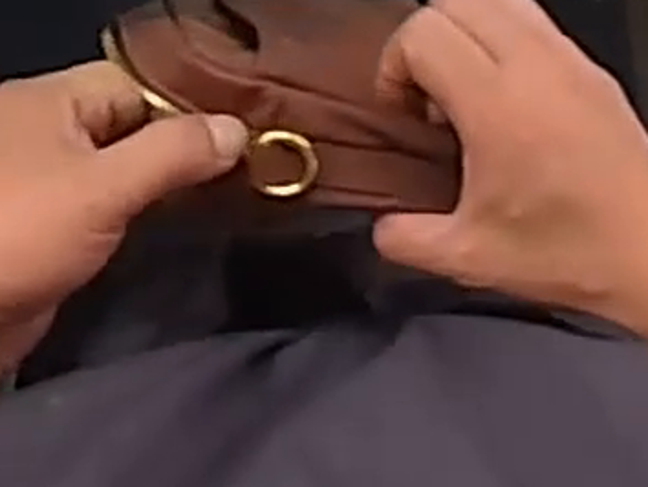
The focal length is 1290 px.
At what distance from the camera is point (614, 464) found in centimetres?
33.7

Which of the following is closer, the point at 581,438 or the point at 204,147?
the point at 581,438

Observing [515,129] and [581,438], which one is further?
[515,129]

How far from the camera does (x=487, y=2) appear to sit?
442mm

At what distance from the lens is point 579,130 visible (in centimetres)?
42.1

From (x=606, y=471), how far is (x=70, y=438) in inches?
5.84

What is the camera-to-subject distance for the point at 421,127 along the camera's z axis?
0.441m

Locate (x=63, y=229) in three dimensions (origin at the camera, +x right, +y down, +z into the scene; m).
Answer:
(-0.082, -0.005, 0.418)

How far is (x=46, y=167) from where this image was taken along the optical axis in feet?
1.400

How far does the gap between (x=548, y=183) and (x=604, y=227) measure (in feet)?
0.081

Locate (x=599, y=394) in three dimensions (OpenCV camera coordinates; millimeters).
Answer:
(80, 44, 374)

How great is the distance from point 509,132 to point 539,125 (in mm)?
10

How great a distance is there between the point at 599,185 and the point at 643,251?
0.086 ft

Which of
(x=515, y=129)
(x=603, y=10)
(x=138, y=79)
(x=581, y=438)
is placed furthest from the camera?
(x=603, y=10)

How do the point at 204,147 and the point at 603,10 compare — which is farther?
the point at 603,10

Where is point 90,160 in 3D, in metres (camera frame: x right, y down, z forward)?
(-0.074, -0.027, 0.422)

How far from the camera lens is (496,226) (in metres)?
0.434

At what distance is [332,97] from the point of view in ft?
1.443

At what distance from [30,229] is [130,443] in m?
0.088

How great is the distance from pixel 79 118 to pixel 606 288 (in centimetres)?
18.5

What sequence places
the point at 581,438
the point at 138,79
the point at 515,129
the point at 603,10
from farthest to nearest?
the point at 603,10 → the point at 138,79 → the point at 515,129 → the point at 581,438

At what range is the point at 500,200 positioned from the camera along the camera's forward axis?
1.392 ft

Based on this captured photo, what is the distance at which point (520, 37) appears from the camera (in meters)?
0.438
